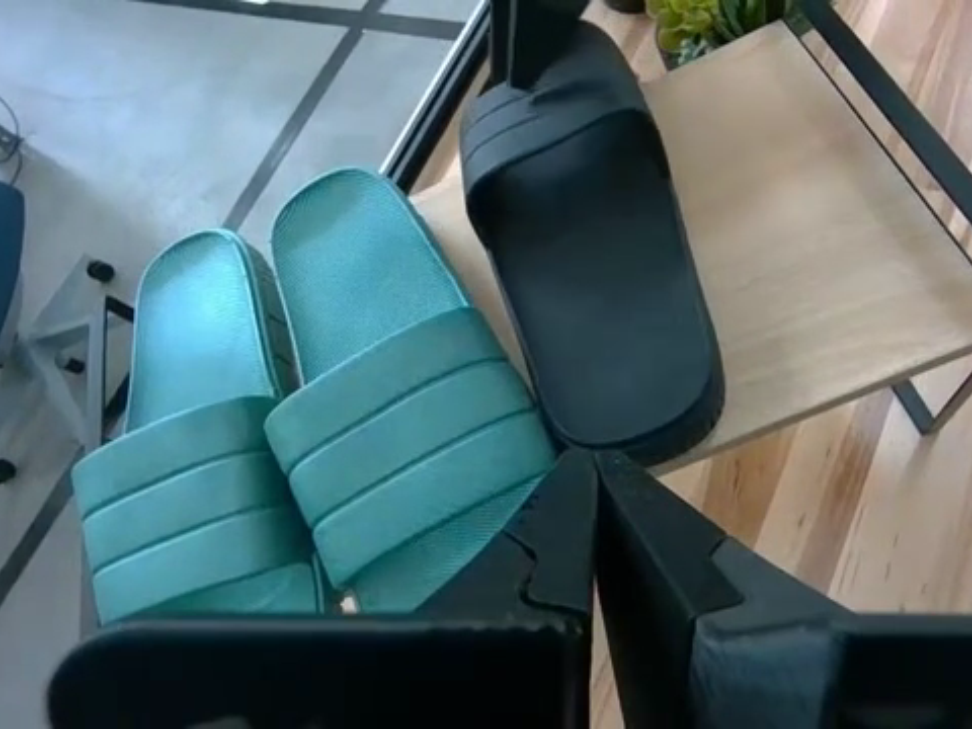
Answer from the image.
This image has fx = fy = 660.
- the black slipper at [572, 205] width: 7.8cm
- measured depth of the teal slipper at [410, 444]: 24.8cm
